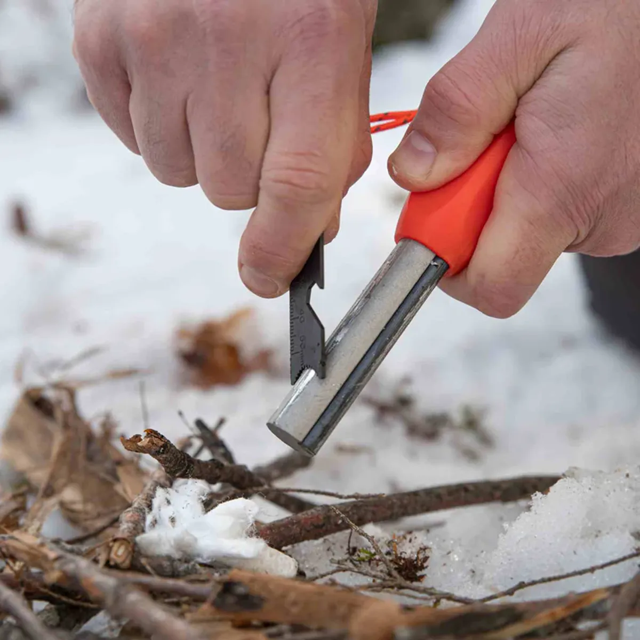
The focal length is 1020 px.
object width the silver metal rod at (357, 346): 1.7cm
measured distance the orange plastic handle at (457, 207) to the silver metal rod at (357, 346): 5.6cm
